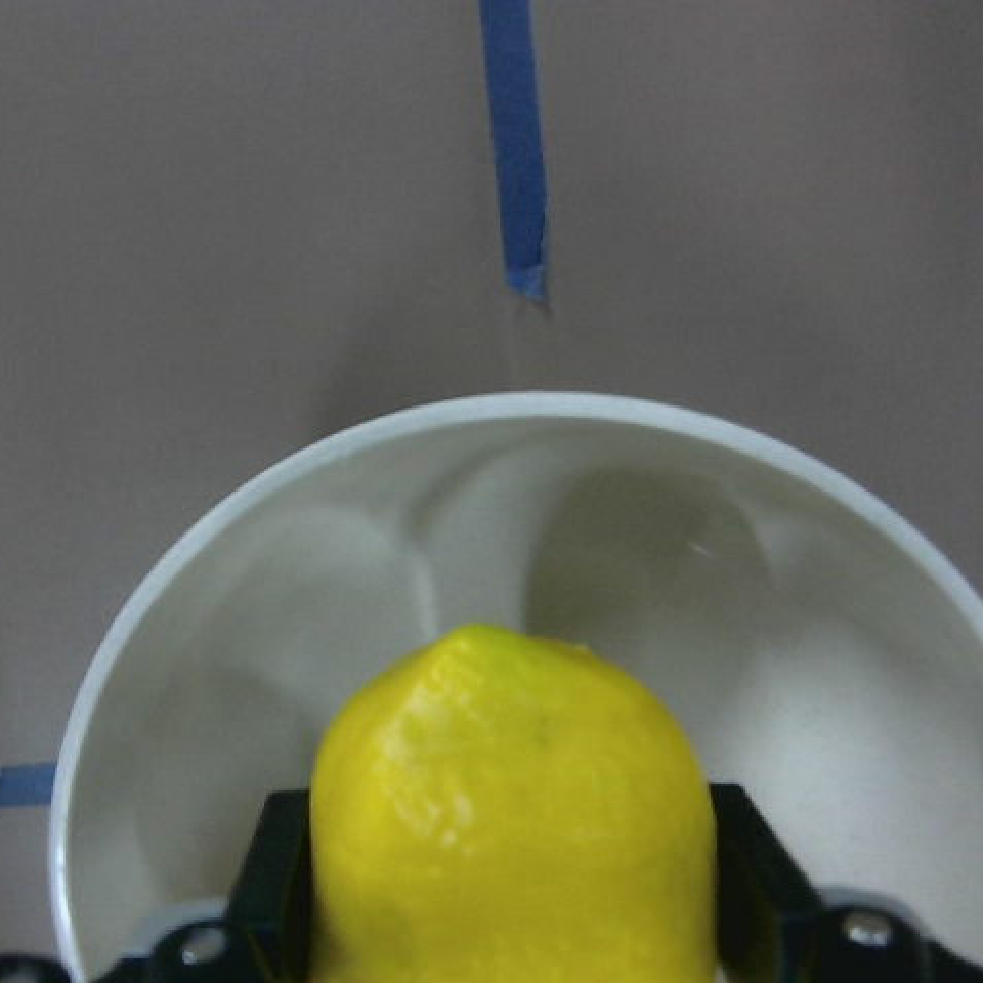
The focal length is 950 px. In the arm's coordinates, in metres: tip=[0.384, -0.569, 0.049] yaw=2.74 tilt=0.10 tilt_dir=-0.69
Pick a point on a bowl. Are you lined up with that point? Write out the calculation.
Bowl: at (834, 670)
Where the gripper would land: (502, 834)
Gap right in the picture ≈ 0.065 m
Gap up in the picture ≈ 0.018 m
Picture right, in the arm's axes = (cos(yaw), sin(yaw)) = (cos(2.74), sin(2.74)) = (-0.920, 0.391)
Picture up, in the arm's axes = (-sin(yaw), cos(yaw)) = (-0.391, -0.920)
Move = gap right × picture right + gap up × picture up = 0.065 × (-0.920, 0.391) + 0.018 × (-0.391, -0.920) = (-0.067, 0.009) m
New position = tip + move = (0.384, -0.569) + (-0.067, 0.009) = (0.317, -0.560) m
Length of the move = √((-0.067)² + 0.009²) = 0.068 m
Lined up (within 0.02 m)? 0.068 ≥ 0.02, so no
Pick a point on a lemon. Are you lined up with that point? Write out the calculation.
Lemon: at (513, 820)
Where the gripper would land: (502, 834)
Gap right in the picture ≈ 0.003 m
Gap up in the picture ≈ 0.013 m
Picture right, in the arm's axes = (cos(yaw), sin(yaw)) = (cos(2.74), sin(2.74)) = (-0.920, 0.391)
Picture up, in the arm's axes = (-sin(yaw), cos(yaw)) = (-0.391, -0.920)
Move = gap right × picture right + gap up × picture up = 0.003 × (-0.920, 0.391) + 0.013 × (-0.391, -0.920) = (-0.008, -0.011) m
New position = tip + move = (0.384, -0.569) + (-0.008, -0.011) = (0.376, -0.580) m
Length of the move = √((-0.008)² + (-0.011)²) = 0.014 m
Lined up (within 0.02 m)? 0.014 < 0.02, so yes
